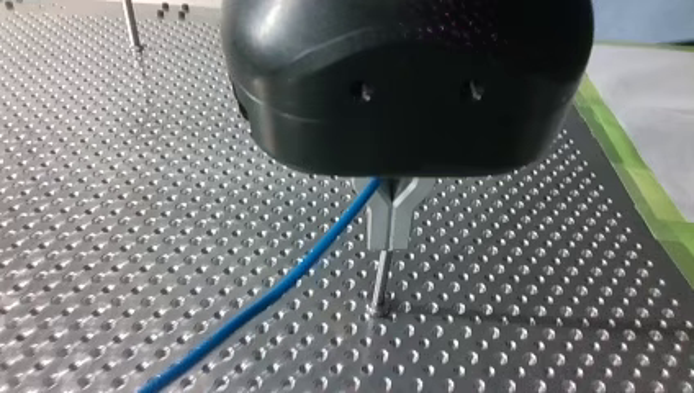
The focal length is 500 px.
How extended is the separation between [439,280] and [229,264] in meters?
0.160

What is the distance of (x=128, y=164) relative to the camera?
45.9 cm

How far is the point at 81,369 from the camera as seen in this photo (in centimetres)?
30.4

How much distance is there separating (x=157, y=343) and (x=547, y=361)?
25.6 cm

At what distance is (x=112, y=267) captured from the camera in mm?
367

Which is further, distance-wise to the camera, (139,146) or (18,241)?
(139,146)

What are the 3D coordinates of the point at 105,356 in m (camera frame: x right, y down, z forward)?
(-0.154, 0.090, 0.312)

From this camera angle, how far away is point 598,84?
67.4 centimetres

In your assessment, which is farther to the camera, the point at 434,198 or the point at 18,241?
the point at 434,198

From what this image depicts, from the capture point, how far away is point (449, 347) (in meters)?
0.336

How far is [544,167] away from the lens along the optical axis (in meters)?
0.508

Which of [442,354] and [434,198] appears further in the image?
[434,198]

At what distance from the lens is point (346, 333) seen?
13.33 inches

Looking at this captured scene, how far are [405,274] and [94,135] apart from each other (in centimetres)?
33.5

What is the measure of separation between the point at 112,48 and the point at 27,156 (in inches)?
9.27

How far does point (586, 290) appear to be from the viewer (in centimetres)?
38.6

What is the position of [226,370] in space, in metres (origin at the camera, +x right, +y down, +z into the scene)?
(-0.078, 0.099, 0.310)
